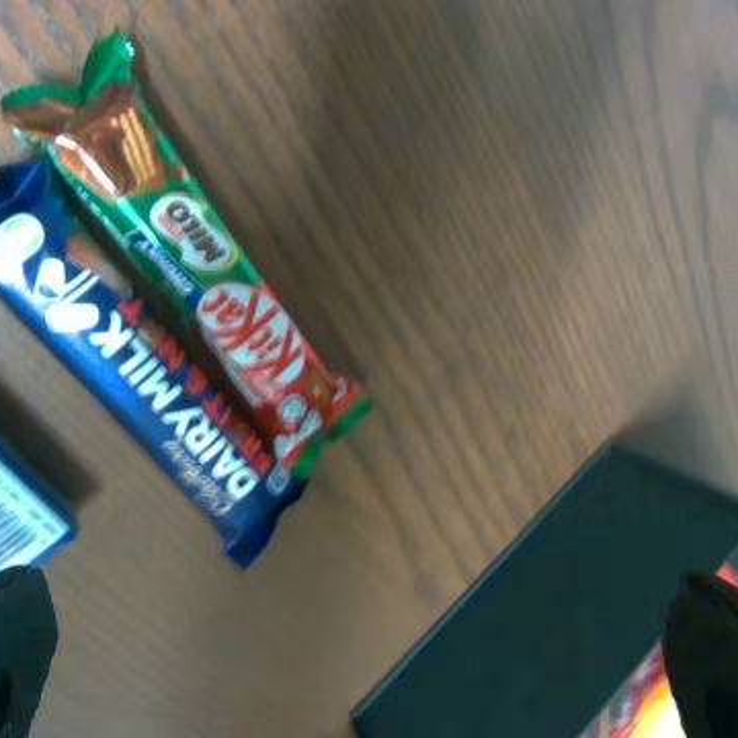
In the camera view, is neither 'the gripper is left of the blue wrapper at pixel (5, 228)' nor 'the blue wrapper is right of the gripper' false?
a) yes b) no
b
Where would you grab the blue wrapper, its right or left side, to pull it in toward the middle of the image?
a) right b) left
a
